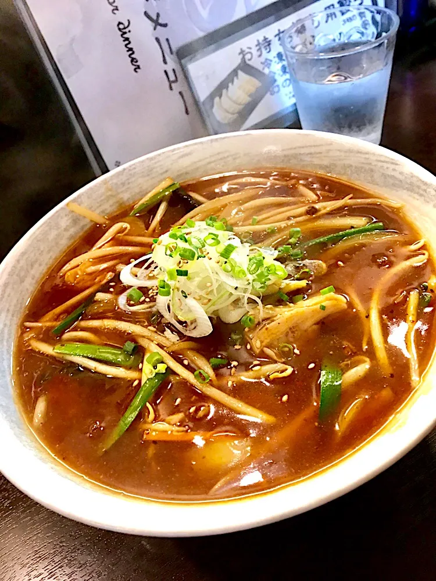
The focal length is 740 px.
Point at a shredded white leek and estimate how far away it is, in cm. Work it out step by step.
Pixel: (206, 275)
Edges: (120, 276), (287, 274)
Size in pixels = sqrt((287 - 120)**2 + (276 - 274)**2) = 167 px
Physical size ~ 7.7 cm
Depth = focal length * physical size / size in pixels = 740 * 7.7 / 167 = 34.1 cm
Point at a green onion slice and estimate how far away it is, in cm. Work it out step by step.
Pixel: (99, 353)
Edges: (54, 345), (139, 360)
Size in pixels = sqrt((139 - 54)**2 + (360 - 345)**2) = 86 px
Physical size ~ 4.0 cm
Depth = focal length * physical size / size in pixels = 740 * 4.0 / 86 = 34.4 cm
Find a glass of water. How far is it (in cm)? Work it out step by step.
Pixel: (342, 68)
Edges: (340, 133), (345, 7)
Size in pixels = sqrt((345 - 340)**2 + (133 - 7)**2) = 126 px
Physical size ~ 7.7 cm
Depth = focal length * physical size / size in pixels = 740 * 7.7 / 126 = 45.2 cm
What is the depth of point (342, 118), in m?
0.452
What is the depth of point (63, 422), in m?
0.325
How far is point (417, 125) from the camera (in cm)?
48.1
